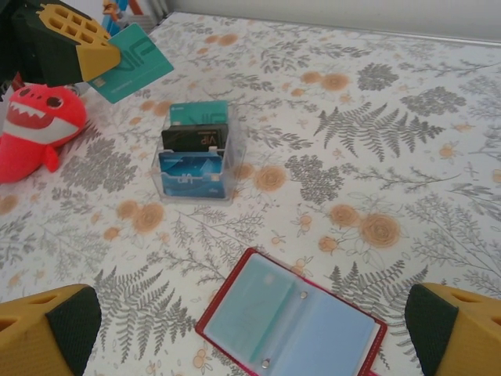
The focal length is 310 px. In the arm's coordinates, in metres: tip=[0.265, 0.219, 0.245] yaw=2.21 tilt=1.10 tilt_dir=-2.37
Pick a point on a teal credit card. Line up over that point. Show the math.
Teal credit card: at (143, 64)
Going straight down, the gripper lands at: (318, 369)
Offset right in the image: about -0.121 m
Offset up in the image: about 0.244 m
Image right, in the arm's axes = (cos(yaw), sin(yaw)) = (cos(2.21), sin(2.21)) = (-0.597, 0.803)
Image up, in the arm's axes = (-sin(yaw), cos(yaw)) = (-0.803, -0.597)
Move = offset right * image right + offset up * image up = -0.121 * (-0.597, 0.803) + 0.244 * (-0.803, -0.597) = (-0.124, -0.243) m
New position = tip + move = (0.265, 0.219) + (-0.124, -0.243) = (0.141, -0.024) m
Length of the move = sqrt((-0.124)^2 + (-0.243)^2) = 0.273 m
Lined up before moving (within 0.02 m)? 0.273 >= 0.02, so no
